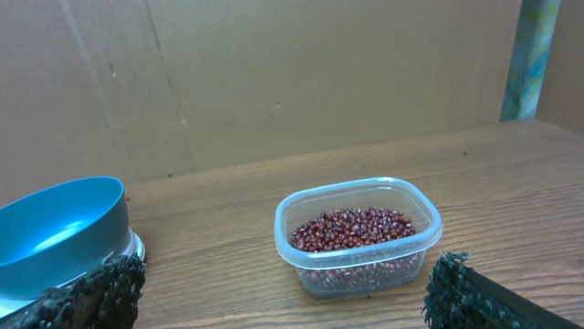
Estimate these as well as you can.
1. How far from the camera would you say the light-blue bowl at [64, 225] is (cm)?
About 39.9 cm
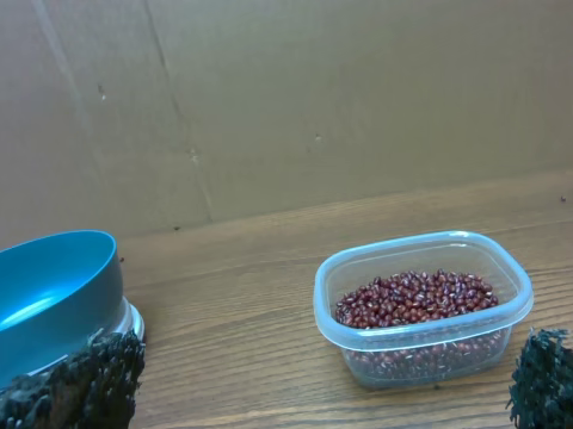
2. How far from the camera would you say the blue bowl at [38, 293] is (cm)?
About 39.7 cm
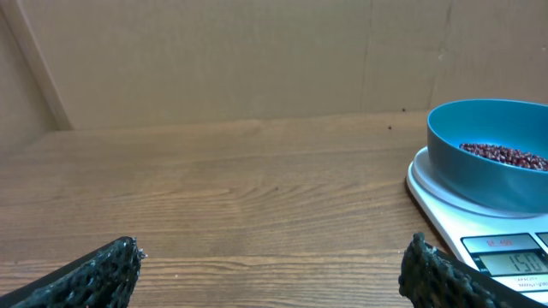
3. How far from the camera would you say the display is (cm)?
About 24.8 cm
